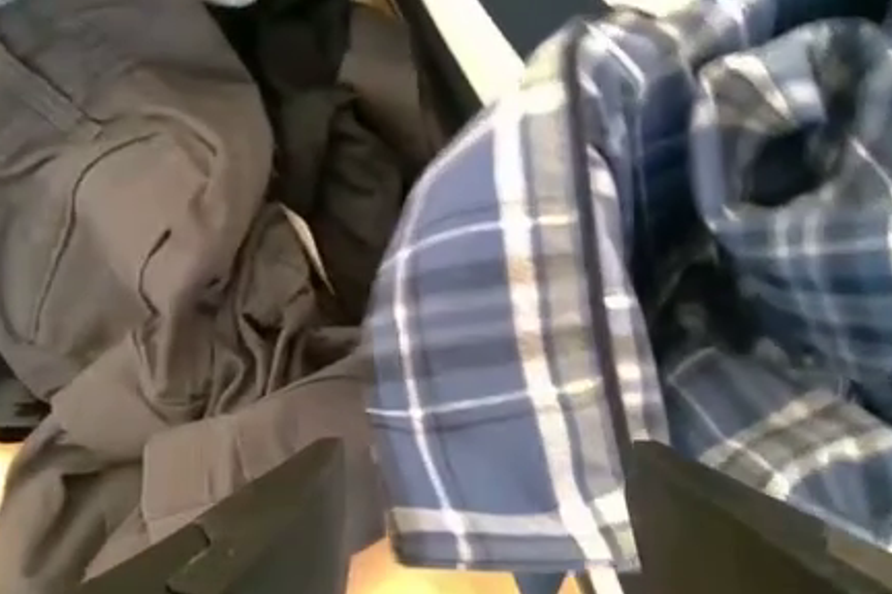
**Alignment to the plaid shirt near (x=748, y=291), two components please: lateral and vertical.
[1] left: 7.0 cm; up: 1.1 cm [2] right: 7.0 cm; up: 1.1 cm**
[2]

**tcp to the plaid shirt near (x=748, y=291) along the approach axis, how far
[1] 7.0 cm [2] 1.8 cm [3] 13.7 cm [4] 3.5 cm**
[1]

